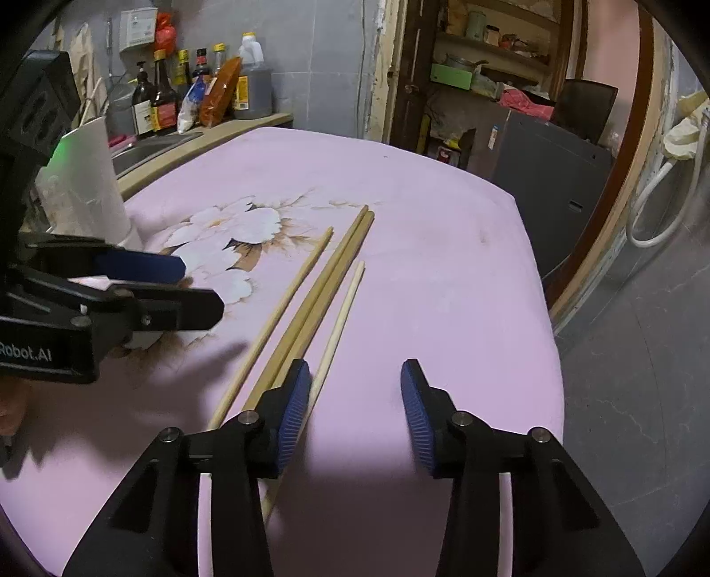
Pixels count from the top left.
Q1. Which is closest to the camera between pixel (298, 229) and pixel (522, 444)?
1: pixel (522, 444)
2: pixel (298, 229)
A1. 1: pixel (522, 444)

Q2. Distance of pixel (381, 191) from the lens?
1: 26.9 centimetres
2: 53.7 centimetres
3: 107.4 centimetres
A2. 1: 26.9 centimetres

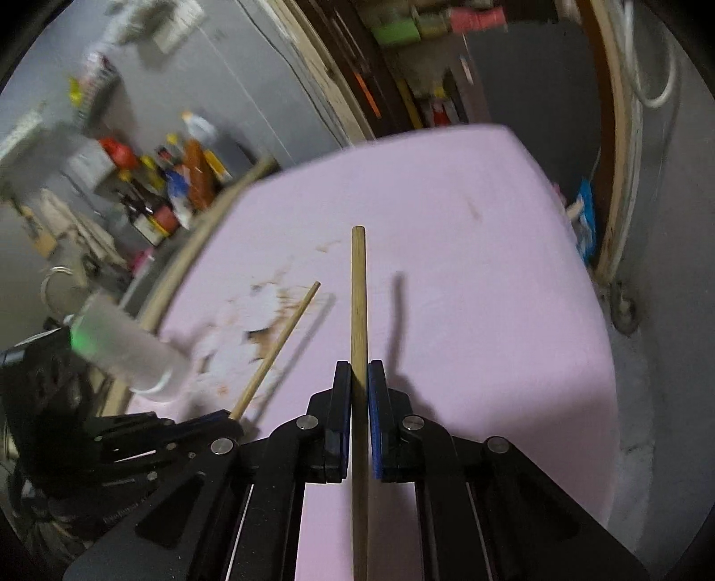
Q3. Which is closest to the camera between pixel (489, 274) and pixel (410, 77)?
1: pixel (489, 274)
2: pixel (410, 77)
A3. 1: pixel (489, 274)

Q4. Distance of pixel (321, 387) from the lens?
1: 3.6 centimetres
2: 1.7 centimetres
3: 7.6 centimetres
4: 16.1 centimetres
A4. 4: 16.1 centimetres

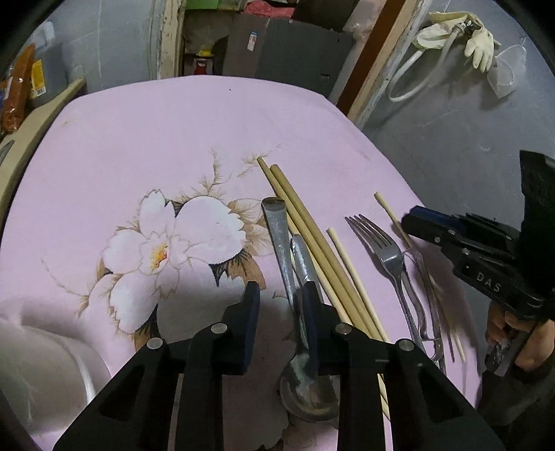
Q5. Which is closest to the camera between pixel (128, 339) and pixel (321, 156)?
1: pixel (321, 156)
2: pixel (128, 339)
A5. 2: pixel (128, 339)

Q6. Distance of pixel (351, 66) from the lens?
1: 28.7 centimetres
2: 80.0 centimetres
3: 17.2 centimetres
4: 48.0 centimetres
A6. 2: 80.0 centimetres

